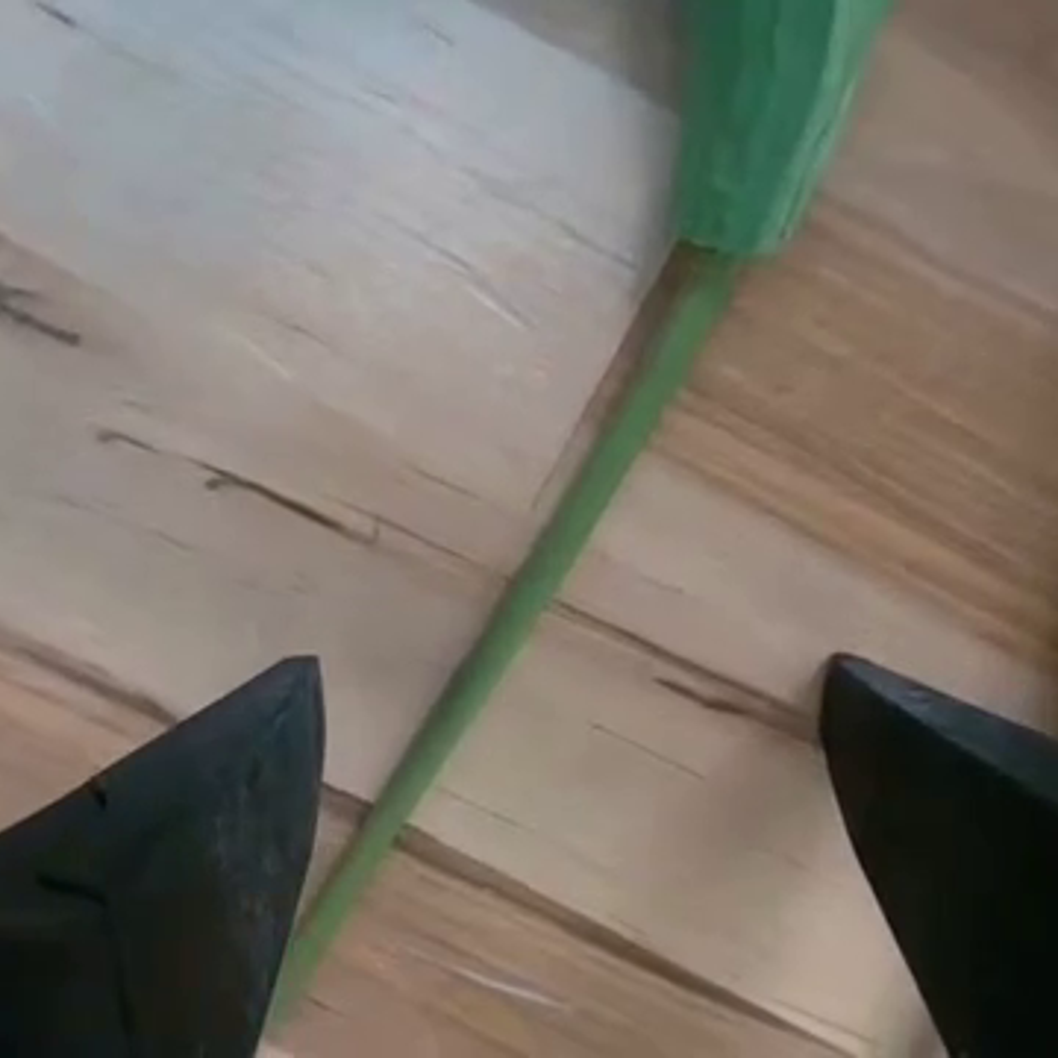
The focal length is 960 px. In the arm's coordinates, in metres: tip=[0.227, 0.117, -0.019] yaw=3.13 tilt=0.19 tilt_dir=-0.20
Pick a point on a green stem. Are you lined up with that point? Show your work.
Green stem: pixel (512, 636)
Going straight down, the gripper lands at: (594, 681)
Gap right in the picture ≈ -0.009 m
Gap up in the picture ≈ 0.006 m
Picture right, in the arm's axes = (cos(yaw), sin(yaw)) = (cos(3.13), sin(3.13)) = (-1.000, 0.012)
Picture up, in the arm's axes = (-sin(yaw), cos(yaw)) = (-0.012, -1.000)
Move = gap right · picture right + gap up · picture up = -0.009 · (-1.000, 0.012) + 0.006 · (-0.012, -1.000) = (0.009, -0.006) m
New position = tip + move = (0.227, 0.117) + (0.009, -0.006) = (0.236, 0.111) m
Length of the move = √(0.009² + (-0.006)²) = 0.011 m
Lined up (within 0.02 m)? 0.011 < 0.02, so yes
